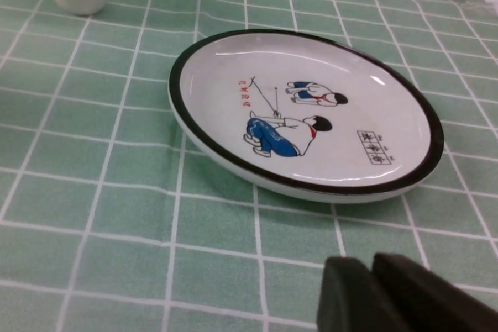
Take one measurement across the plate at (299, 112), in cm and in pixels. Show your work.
Real size ≈ 19.1 cm
Edges: (169, 80), (441, 153)
Size in pixels = √((441 − 169)² + (153 − 80)²) = 282 px
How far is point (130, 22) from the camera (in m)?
0.458
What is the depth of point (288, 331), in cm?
25.1
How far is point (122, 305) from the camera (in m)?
0.249
